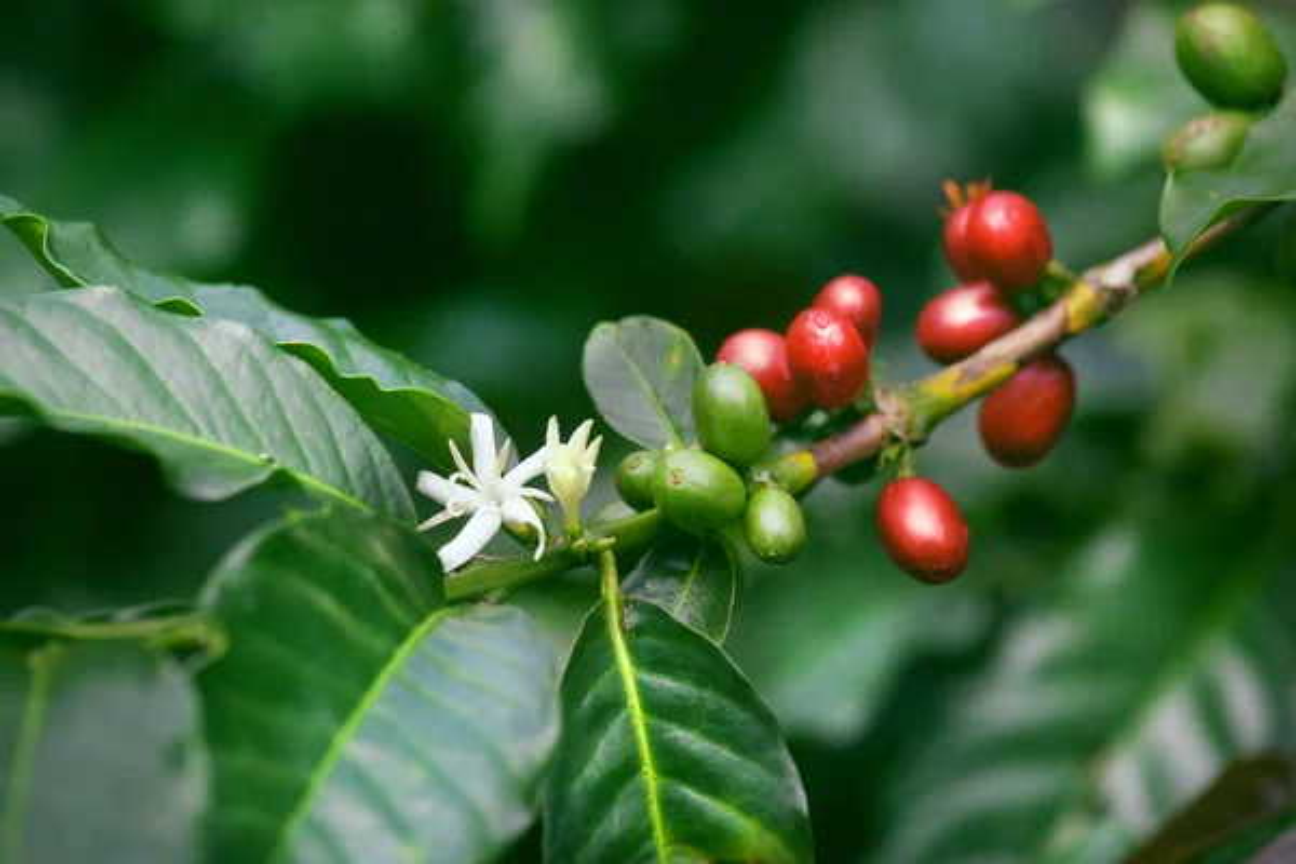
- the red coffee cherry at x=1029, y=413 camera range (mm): 308
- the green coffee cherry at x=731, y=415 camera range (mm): 278
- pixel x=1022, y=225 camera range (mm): 303
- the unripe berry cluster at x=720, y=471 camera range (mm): 273
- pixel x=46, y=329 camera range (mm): 259
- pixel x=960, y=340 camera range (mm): 309
